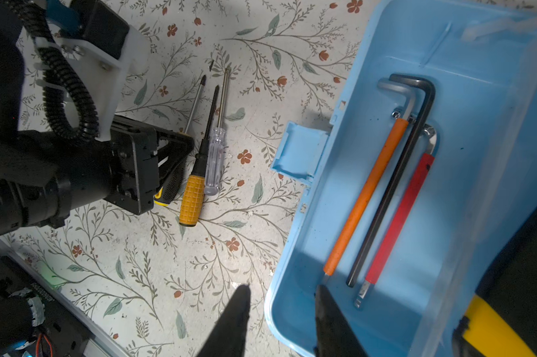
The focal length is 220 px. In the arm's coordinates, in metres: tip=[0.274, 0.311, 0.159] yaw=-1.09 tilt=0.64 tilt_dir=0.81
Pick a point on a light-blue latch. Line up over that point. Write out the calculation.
Light-blue latch: pixel (303, 141)
Where the gripper would land: (312, 241)
Error right in the image ≈ -0.002 m
Error up in the image ≈ 0.090 m
Image right, in the arm's axes = (cos(yaw), sin(yaw)) = (cos(-1.09), sin(-1.09)) = (0.462, -0.887)
Image up, in the arm's axes = (-sin(yaw), cos(yaw)) = (0.887, 0.462)
Move = error right × image right + error up × image up = -0.002 × (0.462, -0.887) + 0.090 × (0.887, 0.462) = (0.079, 0.043) m
New position = tip + move = (0.274, 0.311) + (0.079, 0.043) = (0.353, 0.354) m
Length of the move = √(0.079² + 0.043²) = 0.090 m
Lined up before the move (within 0.02 m)? 0.090 ≥ 0.02, so no
